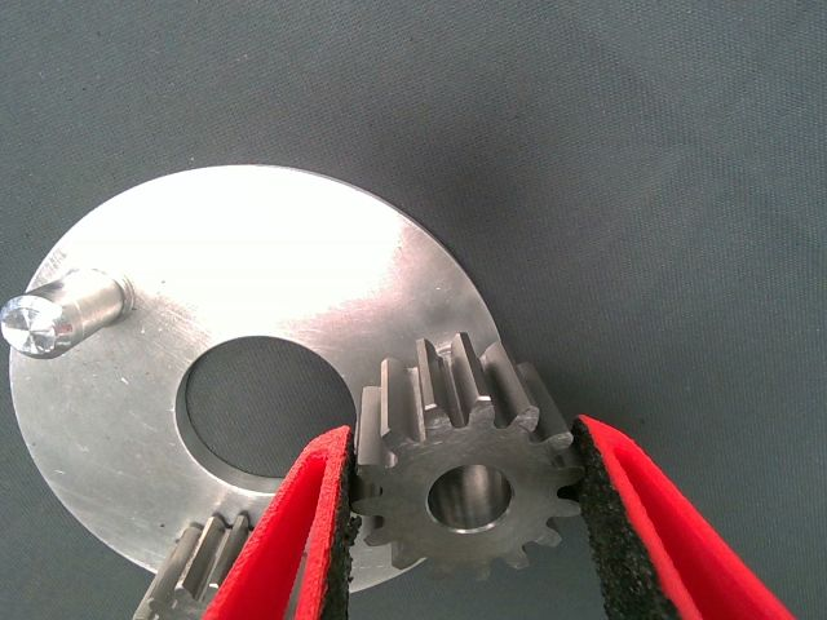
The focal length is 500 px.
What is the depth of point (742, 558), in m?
0.169
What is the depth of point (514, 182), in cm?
12.5
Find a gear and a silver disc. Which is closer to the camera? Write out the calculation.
Gear: at (465, 485), depth ≈ 9.4 cm
Silver disc: at (259, 297), depth ≈ 12.7 cm
Comparison: 9.4 < 12.7
Closer: gear
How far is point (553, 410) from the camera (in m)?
0.088
